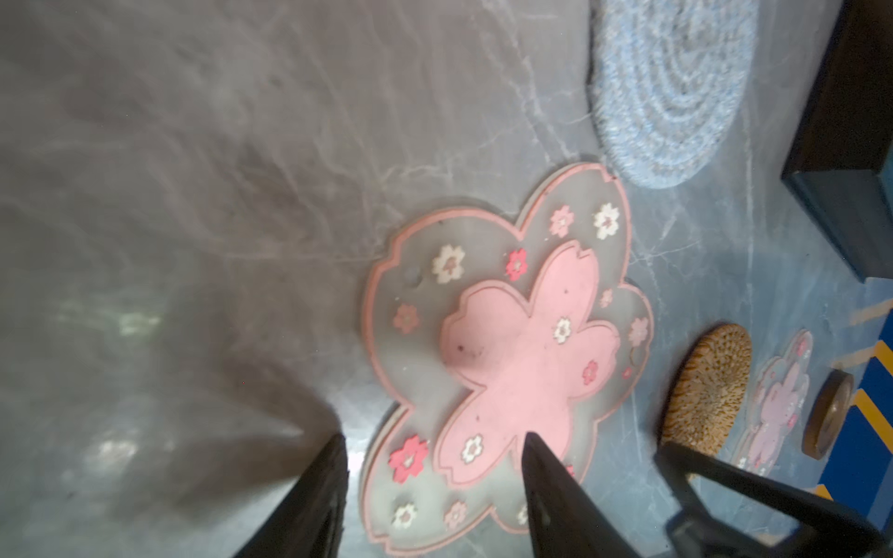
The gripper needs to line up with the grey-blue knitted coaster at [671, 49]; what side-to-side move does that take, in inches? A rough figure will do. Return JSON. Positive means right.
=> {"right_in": 4}
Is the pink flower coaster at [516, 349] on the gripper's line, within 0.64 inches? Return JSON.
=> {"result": false}
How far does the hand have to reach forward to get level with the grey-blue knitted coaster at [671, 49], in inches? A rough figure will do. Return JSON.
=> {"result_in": 3}
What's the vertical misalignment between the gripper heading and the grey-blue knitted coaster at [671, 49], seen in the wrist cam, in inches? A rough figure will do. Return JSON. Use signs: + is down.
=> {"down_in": -4}
